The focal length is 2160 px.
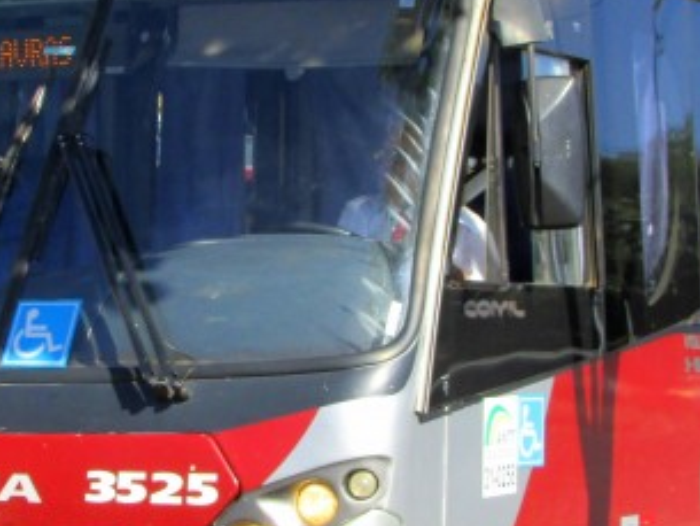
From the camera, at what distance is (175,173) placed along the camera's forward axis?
6721mm

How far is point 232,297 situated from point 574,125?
1321mm

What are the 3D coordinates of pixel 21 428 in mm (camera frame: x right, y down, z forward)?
(-961, 484, 6311)

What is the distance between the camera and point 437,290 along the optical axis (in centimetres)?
649

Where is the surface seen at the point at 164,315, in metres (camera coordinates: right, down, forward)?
(-0.55, 0.16, 6.41)

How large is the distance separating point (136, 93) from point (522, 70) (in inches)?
49.3

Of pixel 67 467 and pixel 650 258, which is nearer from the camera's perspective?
pixel 67 467

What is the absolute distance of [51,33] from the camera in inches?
278

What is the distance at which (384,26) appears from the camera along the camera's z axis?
22.5ft

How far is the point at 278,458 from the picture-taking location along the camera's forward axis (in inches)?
240

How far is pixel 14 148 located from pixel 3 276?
1.52 feet

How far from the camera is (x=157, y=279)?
256 inches

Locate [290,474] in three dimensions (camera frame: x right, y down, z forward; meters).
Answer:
(-0.17, 0.60, 6.09)

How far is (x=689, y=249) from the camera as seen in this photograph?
27.6 ft

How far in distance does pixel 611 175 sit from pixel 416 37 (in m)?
1.35

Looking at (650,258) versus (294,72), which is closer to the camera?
(294,72)

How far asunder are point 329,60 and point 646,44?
1871 mm

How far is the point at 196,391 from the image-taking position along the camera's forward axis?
6229mm

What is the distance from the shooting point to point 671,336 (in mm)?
8157

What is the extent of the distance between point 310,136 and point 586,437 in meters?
1.51
